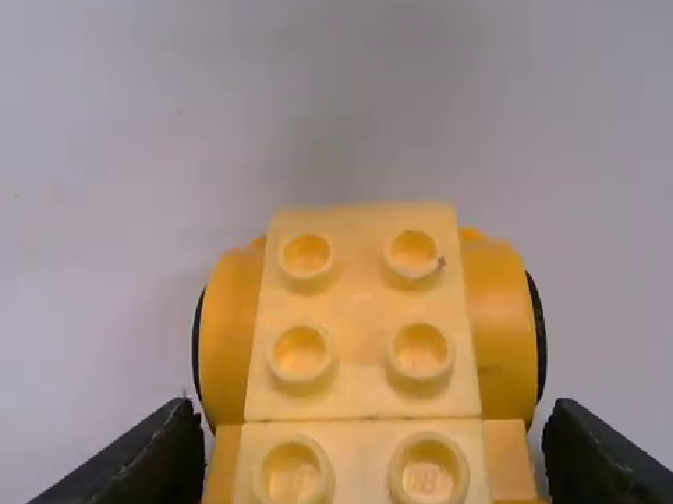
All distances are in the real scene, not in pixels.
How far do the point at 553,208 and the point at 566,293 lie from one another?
0.086 feet

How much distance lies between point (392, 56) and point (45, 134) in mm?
115

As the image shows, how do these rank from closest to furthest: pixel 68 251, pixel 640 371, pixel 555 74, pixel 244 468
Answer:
pixel 244 468, pixel 640 371, pixel 68 251, pixel 555 74

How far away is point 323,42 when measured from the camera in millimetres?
193

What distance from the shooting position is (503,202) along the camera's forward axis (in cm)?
14.1

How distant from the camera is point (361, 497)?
0.217 feet

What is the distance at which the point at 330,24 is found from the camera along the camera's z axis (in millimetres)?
200

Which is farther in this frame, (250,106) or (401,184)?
(250,106)

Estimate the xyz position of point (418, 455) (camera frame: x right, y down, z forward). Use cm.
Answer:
(1.0, 2.6, 6.9)

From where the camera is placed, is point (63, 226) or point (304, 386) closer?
point (304, 386)

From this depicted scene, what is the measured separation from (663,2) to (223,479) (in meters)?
0.218

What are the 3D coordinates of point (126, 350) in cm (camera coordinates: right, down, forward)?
(-4.7, 2.2, 12.5)

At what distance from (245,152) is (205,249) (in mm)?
36

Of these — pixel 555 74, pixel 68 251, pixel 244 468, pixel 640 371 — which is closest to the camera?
pixel 244 468

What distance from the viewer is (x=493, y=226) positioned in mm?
137

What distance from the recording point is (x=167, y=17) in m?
0.212

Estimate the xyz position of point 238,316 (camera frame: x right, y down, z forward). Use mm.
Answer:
(-16, 10, 90)

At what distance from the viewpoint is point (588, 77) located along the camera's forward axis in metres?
0.169

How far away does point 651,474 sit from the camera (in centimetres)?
6.5

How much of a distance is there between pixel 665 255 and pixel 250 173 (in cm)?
11.0

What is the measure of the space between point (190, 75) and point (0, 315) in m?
0.097

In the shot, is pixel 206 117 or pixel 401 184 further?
pixel 206 117

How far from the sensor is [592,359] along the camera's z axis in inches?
4.46
